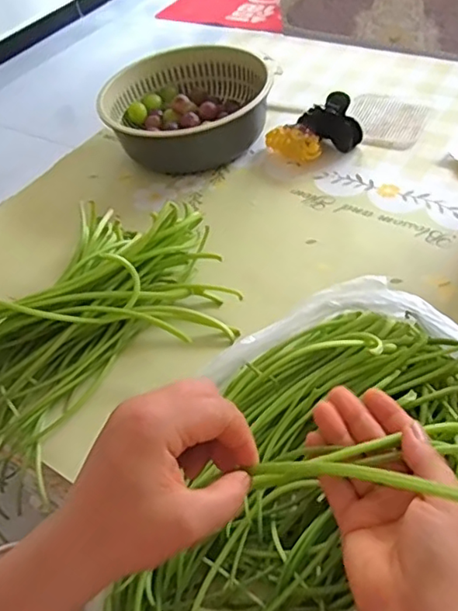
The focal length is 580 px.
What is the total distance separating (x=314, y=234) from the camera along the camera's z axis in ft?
2.081

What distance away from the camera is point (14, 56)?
7.699 feet

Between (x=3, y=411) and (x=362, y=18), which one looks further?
(x=362, y=18)

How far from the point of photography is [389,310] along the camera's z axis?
0.485 m

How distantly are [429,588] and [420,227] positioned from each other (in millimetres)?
416

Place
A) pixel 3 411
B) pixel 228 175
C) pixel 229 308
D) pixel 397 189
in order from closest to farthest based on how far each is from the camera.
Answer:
pixel 3 411, pixel 229 308, pixel 397 189, pixel 228 175

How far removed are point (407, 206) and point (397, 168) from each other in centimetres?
7.3

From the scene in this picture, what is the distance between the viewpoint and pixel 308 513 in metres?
0.411

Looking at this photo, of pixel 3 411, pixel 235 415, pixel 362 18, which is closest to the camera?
pixel 235 415

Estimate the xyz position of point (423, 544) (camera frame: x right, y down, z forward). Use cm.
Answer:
(9.9, 12.1, 29.4)

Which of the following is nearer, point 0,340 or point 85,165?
point 0,340

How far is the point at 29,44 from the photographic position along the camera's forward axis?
2398 millimetres

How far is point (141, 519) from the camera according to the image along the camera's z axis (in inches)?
11.32

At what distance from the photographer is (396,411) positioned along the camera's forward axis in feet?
1.216

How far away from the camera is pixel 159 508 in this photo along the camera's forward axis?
28.9 cm

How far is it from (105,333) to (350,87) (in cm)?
53.2

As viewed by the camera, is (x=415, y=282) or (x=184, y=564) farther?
(x=415, y=282)

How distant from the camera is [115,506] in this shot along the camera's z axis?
28.8cm

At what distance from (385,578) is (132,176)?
22.94 inches

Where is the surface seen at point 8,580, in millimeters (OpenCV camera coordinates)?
(-111, 139, 306)

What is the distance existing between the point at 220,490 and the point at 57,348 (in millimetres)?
291

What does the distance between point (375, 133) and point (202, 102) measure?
240 mm

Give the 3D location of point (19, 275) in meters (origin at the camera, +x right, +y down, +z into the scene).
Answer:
(-0.249, -0.037, 0.703)
